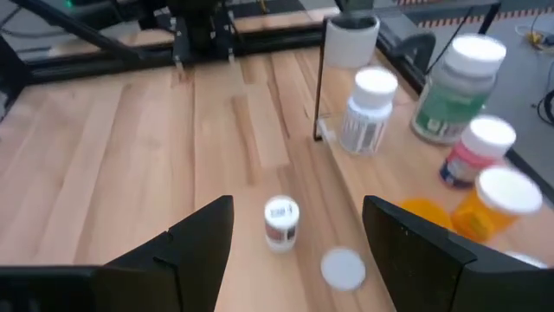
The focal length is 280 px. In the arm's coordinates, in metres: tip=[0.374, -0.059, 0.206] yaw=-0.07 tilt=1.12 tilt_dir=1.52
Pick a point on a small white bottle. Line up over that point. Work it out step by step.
Small white bottle: pixel (281, 223)
Going straight down, the gripper lands: below the image
Offset right in the image ≈ -0.010 m
Offset up in the image ≈ 0.075 m
Image right, in the arm's axes = (cos(yaw), sin(yaw)) = (cos(-0.07), sin(-0.07)) = (0.998, -0.070)
Image up, in the arm's axes = (-sin(yaw), cos(yaw)) = (0.070, 0.998)
Move = offset right × image right + offset up × image up = -0.010 × (0.998, -0.070) + 0.075 × (0.070, 0.998) = (-0.005, 0.076) m
New position = tip + move = (0.374, -0.059) + (-0.005, 0.076) = (0.369, 0.017) m
Length of the move = √((-0.005)² + 0.076²) = 0.076 m
Lined up before the move (within 0.02 m)? 0.076 ≥ 0.02, so no
